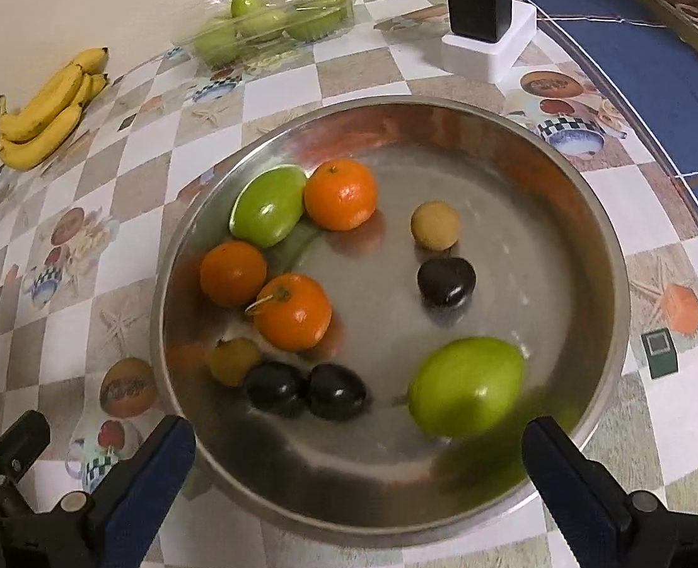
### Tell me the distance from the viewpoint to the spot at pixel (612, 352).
The z-distance from the camera to the spot at pixel (612, 352) is 0.127 meters.

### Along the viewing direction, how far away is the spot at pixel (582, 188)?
The spot at pixel (582, 188) appears at a camera distance of 0.160 meters.

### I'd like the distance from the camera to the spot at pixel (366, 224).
Looking through the camera, the spot at pixel (366, 224) is about 0.214 meters away.

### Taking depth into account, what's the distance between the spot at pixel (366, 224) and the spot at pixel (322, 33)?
The actual distance between the spot at pixel (366, 224) and the spot at pixel (322, 33) is close to 0.229 meters.

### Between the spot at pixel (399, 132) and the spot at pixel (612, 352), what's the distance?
Measured point to point, the spot at pixel (399, 132) and the spot at pixel (612, 352) are 0.168 meters apart.

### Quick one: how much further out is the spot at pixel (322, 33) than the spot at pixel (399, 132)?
The front-to-back separation from the spot at pixel (399, 132) back to the spot at pixel (322, 33) is 0.091 meters.

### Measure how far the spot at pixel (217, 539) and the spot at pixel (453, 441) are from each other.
The real-world distance between the spot at pixel (217, 539) and the spot at pixel (453, 441) is approximately 0.128 meters.

